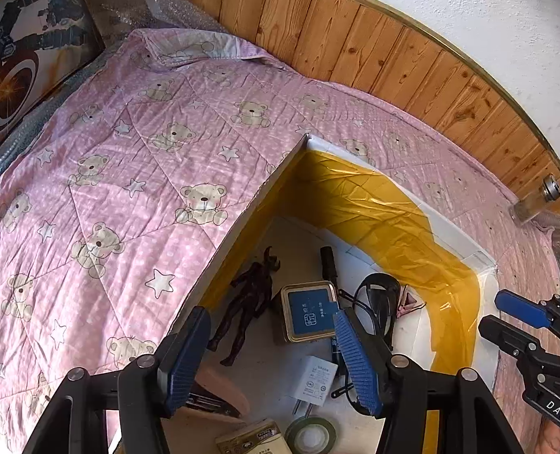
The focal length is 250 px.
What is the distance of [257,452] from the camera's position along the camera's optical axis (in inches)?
5.57

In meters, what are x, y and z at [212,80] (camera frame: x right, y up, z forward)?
(-0.118, 0.267, 0.392)

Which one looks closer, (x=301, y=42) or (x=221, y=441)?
(x=221, y=441)

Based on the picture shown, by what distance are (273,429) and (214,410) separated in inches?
2.01

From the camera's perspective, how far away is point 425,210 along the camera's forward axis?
188mm

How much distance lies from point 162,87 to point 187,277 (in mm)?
334

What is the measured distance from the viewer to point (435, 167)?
44.1cm

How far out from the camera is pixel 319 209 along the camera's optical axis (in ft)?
0.80

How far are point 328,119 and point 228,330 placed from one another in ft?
1.21

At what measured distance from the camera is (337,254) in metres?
0.27

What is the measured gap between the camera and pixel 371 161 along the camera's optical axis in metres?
0.38

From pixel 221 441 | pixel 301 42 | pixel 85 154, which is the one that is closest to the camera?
pixel 221 441

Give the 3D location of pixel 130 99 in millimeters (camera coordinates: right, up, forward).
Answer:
(-241, 214, 326)

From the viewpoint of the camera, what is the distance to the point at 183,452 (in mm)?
137

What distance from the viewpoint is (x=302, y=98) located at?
1.396 feet

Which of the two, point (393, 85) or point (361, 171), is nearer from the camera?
point (361, 171)

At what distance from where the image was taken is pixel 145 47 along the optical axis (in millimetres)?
347

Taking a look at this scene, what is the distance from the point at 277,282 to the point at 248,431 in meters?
0.14

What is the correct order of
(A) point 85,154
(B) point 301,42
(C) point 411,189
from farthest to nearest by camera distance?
1. (B) point 301,42
2. (C) point 411,189
3. (A) point 85,154

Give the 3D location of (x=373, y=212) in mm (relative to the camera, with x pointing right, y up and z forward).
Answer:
(84, 14, 217)

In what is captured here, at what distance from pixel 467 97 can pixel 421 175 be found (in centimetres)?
25.5

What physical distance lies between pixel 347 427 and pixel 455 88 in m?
0.63

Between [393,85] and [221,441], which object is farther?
[393,85]
